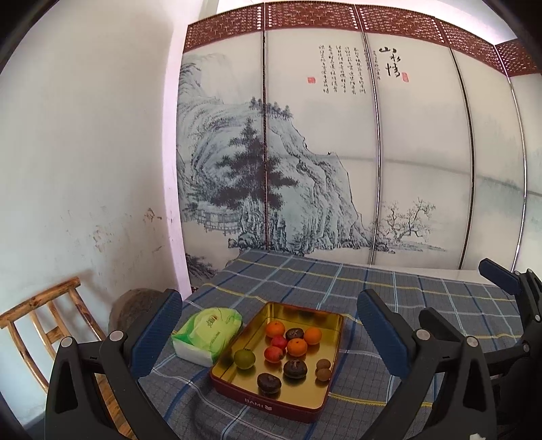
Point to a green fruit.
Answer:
[244,358]

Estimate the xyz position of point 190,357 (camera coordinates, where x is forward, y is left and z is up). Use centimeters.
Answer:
(30.8, 14.5, -23.4)

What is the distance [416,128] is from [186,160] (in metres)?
1.112

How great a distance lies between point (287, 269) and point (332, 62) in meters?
0.929

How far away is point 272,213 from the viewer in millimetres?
935

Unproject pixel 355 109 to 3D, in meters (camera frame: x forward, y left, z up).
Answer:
(0.726, -0.367, 0.512)

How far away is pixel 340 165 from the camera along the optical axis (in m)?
0.809

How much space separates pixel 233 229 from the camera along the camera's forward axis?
1.004m

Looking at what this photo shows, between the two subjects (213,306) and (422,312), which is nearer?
(422,312)

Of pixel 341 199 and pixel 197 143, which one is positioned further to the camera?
pixel 197 143

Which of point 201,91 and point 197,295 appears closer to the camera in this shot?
point 197,295

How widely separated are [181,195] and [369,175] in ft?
3.035

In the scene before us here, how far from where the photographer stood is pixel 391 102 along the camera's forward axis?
667 mm

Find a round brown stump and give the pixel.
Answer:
(139, 308)

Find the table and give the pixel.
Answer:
(389,304)

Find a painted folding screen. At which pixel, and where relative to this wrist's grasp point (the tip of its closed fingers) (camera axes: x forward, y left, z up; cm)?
(338, 152), offset (66.6, -29.0, 35.7)

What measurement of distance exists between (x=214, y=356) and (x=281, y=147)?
804 millimetres

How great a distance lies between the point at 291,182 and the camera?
2.880 feet

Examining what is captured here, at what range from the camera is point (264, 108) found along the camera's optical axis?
814 mm

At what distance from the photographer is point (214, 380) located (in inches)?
9.53

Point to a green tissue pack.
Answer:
(206,333)

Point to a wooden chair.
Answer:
(40, 301)

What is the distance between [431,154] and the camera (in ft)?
2.153
